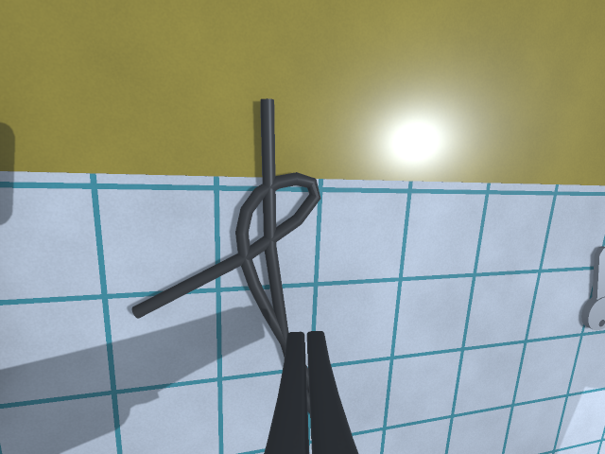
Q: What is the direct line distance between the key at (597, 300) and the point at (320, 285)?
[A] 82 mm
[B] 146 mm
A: B
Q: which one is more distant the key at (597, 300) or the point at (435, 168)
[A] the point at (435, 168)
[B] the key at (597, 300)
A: B
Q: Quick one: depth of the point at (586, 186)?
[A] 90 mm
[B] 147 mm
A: B
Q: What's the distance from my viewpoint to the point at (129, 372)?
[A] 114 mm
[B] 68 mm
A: A
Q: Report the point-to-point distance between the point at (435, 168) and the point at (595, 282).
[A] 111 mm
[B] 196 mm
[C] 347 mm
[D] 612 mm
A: A
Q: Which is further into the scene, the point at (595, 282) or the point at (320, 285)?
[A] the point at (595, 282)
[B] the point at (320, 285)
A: A
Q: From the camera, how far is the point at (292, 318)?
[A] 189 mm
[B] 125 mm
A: B
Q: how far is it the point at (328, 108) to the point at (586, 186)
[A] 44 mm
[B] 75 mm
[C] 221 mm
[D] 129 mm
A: D
